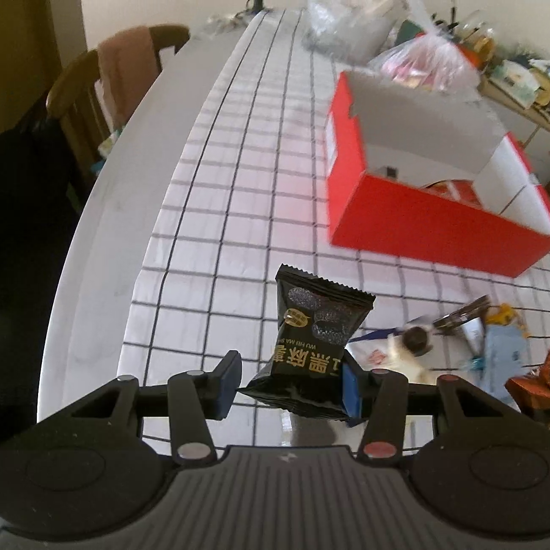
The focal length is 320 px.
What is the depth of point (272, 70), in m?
0.497
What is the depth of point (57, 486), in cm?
3.9
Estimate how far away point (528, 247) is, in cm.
27.5
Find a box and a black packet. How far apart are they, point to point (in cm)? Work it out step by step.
Box: at (395, 140), depth ≈ 40.9 cm
Black packet: at (320, 314), depth ≈ 14.0 cm
Offset in the image plane ≈ 26.3 cm
Depth offset = 40.9 − 14.0 = 26.9 cm
Total distance = √(offset in the image plane² + depth offset²) = √(26.3² + 26.9²) = 37.6 cm
